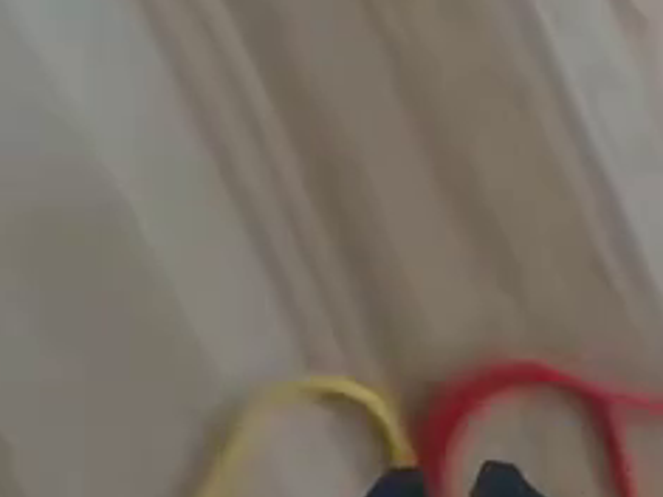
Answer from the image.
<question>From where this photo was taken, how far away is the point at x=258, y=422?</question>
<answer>155 mm</answer>
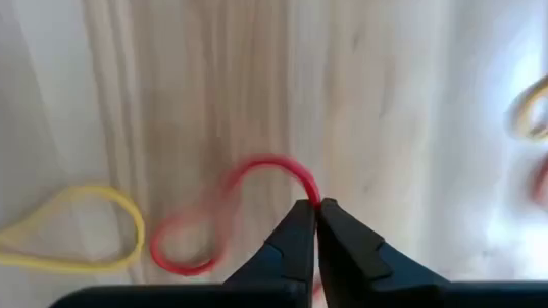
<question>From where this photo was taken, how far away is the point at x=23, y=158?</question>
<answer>107 mm</answer>
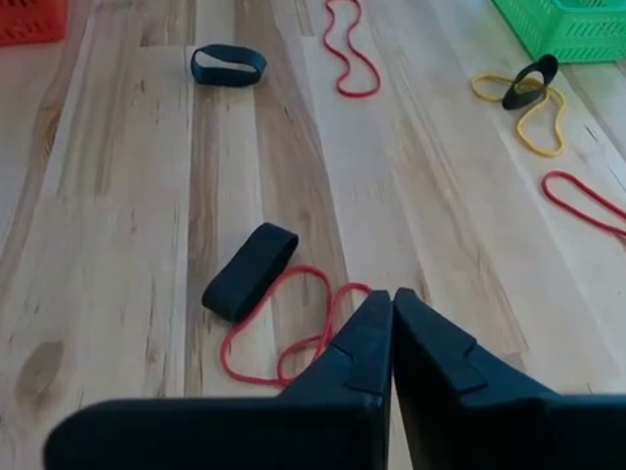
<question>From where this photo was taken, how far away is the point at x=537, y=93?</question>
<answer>318 mm</answer>
